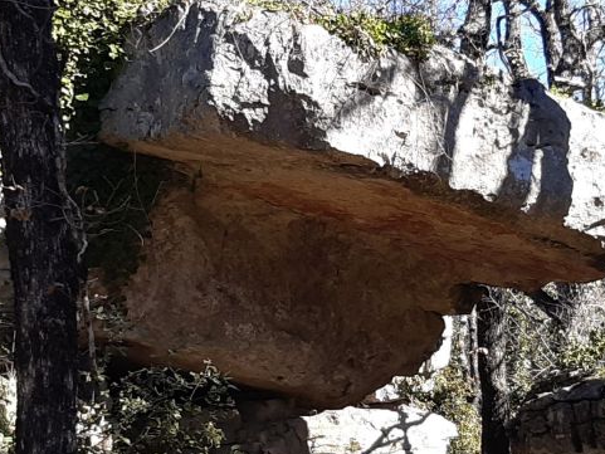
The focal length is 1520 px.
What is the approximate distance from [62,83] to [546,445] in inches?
278

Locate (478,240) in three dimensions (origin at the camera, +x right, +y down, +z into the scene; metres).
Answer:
(1.28, 0.10, 11.06)

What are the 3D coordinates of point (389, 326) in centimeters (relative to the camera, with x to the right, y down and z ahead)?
(74, 85, 1299)

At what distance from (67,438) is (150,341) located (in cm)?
377

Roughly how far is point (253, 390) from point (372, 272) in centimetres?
167

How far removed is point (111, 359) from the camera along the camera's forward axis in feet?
40.1

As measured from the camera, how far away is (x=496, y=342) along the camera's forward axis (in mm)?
15110

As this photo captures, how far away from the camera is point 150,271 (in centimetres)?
1134

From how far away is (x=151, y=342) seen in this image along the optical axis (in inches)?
450

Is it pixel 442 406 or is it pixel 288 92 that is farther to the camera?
pixel 442 406

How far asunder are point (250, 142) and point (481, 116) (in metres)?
1.65

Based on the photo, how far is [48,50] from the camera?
7.98 metres

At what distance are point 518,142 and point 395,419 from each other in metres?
5.87

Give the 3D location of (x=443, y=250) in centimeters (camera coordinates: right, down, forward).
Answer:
(108, 18, 1172)

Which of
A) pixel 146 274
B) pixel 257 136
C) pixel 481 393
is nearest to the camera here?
pixel 257 136

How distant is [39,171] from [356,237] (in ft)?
15.4

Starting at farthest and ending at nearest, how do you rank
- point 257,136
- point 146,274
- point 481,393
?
point 481,393 > point 146,274 > point 257,136

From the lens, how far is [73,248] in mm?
7931

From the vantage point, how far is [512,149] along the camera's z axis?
33.1 feet

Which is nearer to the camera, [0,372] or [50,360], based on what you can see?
[50,360]

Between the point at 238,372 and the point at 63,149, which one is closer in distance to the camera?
the point at 63,149

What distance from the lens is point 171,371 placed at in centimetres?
1095

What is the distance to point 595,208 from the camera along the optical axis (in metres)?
10.4
